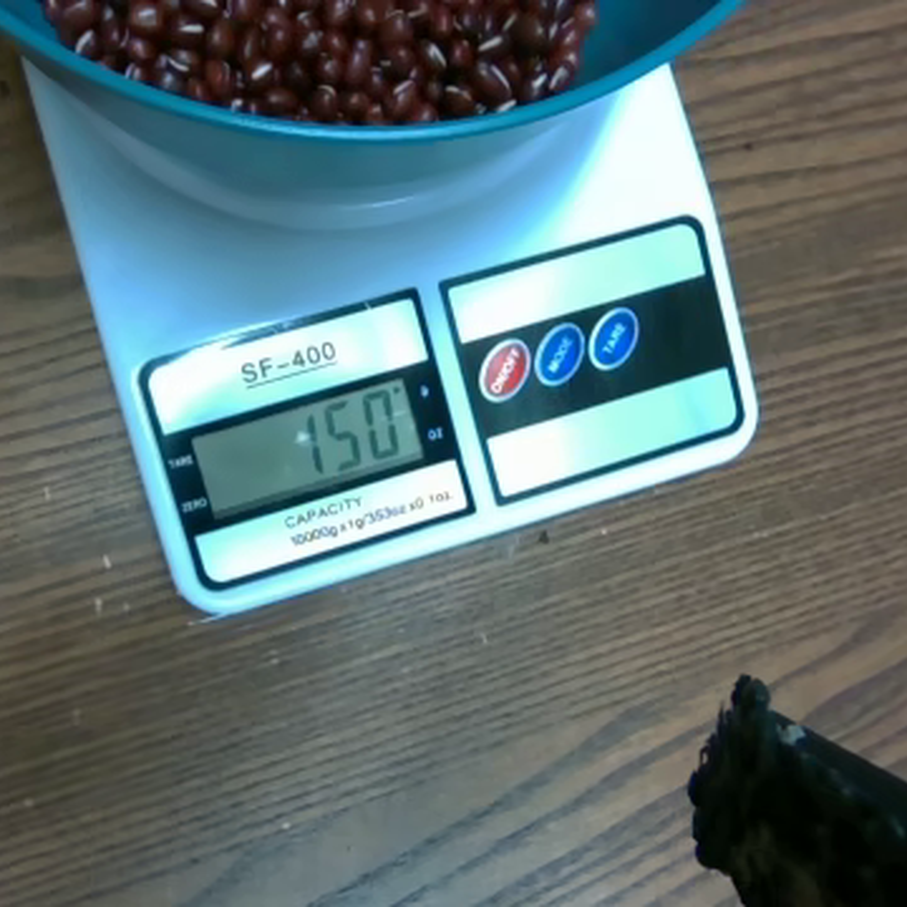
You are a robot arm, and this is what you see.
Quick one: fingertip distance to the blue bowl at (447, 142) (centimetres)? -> 8.3 centimetres
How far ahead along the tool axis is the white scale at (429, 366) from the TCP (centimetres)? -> 11.5 centimetres
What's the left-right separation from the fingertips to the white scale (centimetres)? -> 2.3 centimetres to the right
